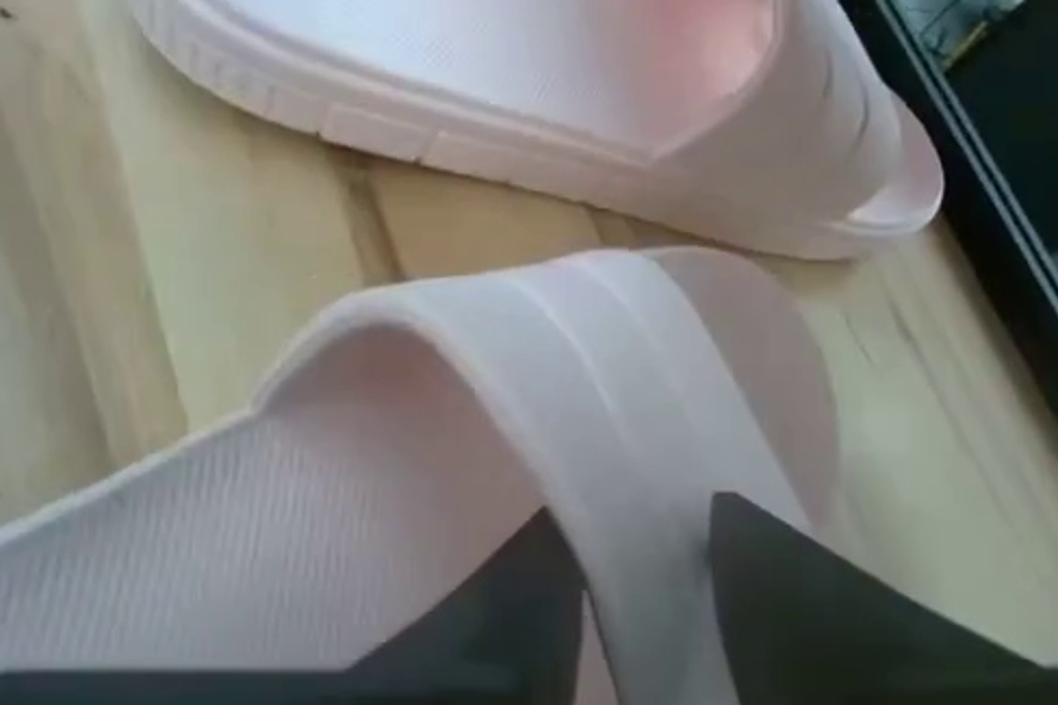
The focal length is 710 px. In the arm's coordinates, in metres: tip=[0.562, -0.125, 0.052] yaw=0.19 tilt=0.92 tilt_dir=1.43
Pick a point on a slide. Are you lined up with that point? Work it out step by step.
Slide: pixel (616, 434)
Spot straight below the gripper: (656, 513)
Gap right in the image ≈ -0.012 m
Gap up in the image ≈ 0.007 m
Image right, in the arm's axes = (cos(yaw), sin(yaw)) = (cos(0.19), sin(0.19)) = (0.982, 0.189)
Image up, in the arm's axes = (-sin(yaw), cos(yaw)) = (-0.189, 0.982)
Move = gap right × image right + gap up × image up = -0.012 × (0.982, 0.189) + 0.007 × (-0.189, 0.982) = (-0.013, 0.005) m
New position = tip + move = (0.562, -0.125) + (-0.013, 0.005) = (0.549, -0.120) m
Distance to move = √((-0.013)² + 0.005²) = 0.014 m
Lined up (within 0.02 m)? 0.014 < 0.02, so yes
